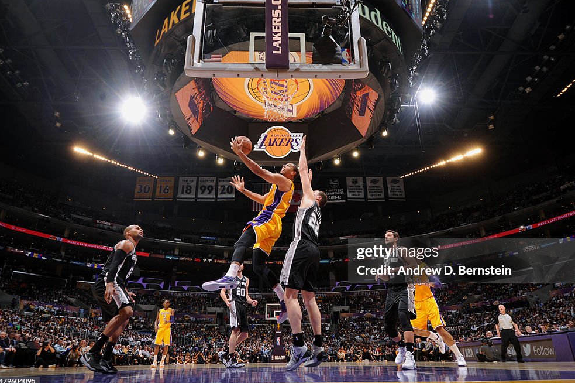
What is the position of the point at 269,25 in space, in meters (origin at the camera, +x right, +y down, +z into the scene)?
(-0.26, -2.35, 5.17)

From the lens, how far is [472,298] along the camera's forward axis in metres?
26.3

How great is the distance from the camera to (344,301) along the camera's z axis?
1299 inches

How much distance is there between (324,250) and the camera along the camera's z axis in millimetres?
35937

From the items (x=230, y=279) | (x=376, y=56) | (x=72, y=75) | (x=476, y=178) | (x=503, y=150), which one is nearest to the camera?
(x=230, y=279)

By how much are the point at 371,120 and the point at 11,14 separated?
52.9 ft

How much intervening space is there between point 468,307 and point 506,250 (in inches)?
243

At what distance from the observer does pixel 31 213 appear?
2625 centimetres

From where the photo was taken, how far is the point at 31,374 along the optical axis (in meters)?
5.48

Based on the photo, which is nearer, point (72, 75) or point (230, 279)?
point (230, 279)

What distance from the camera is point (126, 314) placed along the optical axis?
200 inches

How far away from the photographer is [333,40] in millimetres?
5670

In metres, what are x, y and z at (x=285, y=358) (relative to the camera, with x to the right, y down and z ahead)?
(-0.10, 9.77, 21.13)

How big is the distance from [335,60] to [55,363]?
11.9 m

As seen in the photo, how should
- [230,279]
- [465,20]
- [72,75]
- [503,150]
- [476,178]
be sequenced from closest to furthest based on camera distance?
[230,279], [465,20], [72,75], [503,150], [476,178]

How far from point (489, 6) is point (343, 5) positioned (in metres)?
12.2

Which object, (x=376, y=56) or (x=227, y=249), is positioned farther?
(x=227, y=249)

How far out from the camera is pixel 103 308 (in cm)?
524

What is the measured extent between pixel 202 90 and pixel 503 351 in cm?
1112

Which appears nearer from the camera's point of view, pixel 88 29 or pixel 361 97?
pixel 361 97

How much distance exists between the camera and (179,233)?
35.5 metres

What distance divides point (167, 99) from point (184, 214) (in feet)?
98.8

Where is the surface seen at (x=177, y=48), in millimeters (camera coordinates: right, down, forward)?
(-2701, -3496, 8948)
